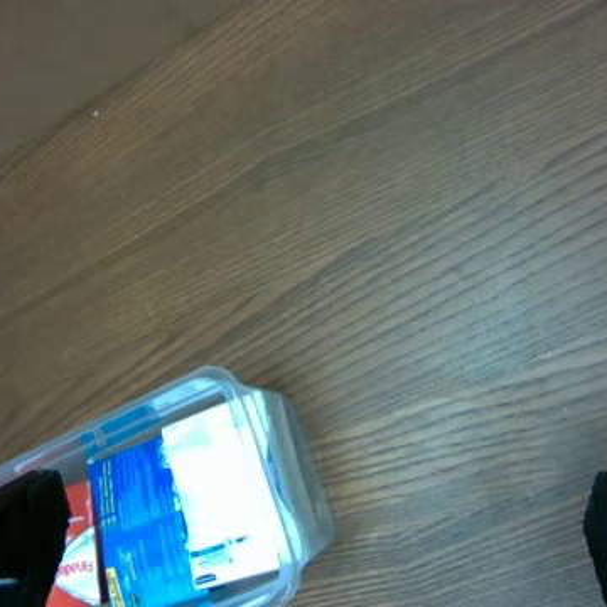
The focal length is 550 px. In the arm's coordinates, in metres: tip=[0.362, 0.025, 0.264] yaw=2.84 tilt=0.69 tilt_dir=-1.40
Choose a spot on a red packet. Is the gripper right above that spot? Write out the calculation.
Red packet: pixel (81, 565)
Going straight down, the gripper lands at: (472, 427)
Offset right in the image ≈ -0.280 m
Offset up in the image ≈ -0.106 m
Image right, in the arm's axes = (cos(yaw), sin(yaw)) = (cos(2.84), sin(2.84)) = (-0.955, 0.297)
Image up, in the arm's axes = (-sin(yaw), cos(yaw)) = (-0.297, -0.955)
Move = offset right × image right + offset up × image up = -0.280 × (-0.955, 0.297) + (-0.106) × (-0.297, -0.955) = (0.299, 0.018) m
Goal = tip + move = (0.362, 0.025) + (0.299, 0.018) = (0.661, 0.043) m
Distance to move = √(0.299² + 0.018²) = 0.300 m
Lined up (within 0.02 m)? 0.300 ≥ 0.02, so no
